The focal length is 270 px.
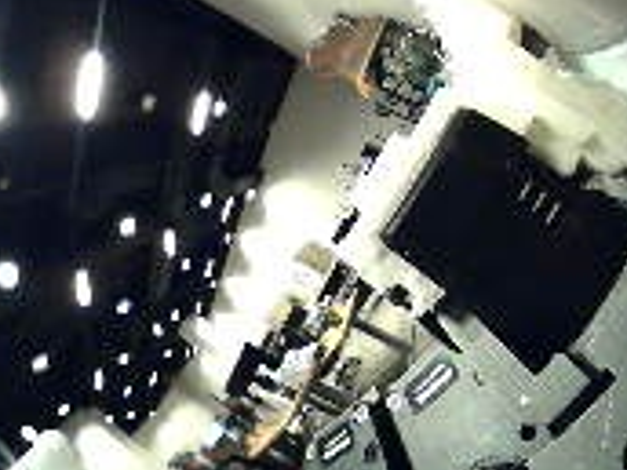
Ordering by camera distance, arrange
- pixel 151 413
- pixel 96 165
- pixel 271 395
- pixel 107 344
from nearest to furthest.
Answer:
pixel 271 395, pixel 96 165, pixel 107 344, pixel 151 413

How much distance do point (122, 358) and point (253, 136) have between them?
5570 millimetres

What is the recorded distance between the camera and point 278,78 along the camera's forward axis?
542.7 cm

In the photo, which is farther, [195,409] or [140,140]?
[195,409]

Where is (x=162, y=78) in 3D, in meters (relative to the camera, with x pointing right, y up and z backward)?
(-2.046, 2.106, -3.068)

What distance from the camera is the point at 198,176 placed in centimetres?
479.1

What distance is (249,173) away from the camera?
6.24 metres

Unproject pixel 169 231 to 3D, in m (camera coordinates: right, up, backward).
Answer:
(-2.442, 0.033, -4.349)

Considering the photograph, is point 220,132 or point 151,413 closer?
point 220,132

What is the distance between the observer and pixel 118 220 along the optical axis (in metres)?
3.57

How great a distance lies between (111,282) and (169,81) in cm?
331.8

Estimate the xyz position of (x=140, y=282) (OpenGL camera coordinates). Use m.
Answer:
(-3.192, -0.932, -4.562)

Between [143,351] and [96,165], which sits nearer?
[96,165]

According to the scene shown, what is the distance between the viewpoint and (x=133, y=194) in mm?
3633

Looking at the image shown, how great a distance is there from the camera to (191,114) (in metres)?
3.79

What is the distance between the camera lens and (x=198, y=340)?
6974 millimetres

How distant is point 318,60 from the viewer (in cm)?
182.5

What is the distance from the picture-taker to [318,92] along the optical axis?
5.56m

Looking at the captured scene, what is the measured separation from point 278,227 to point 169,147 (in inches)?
123.47

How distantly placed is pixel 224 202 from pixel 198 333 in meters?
3.79

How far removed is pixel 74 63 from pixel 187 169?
7.962 feet

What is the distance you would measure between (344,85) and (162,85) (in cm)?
368.8

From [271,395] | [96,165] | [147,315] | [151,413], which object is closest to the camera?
[271,395]
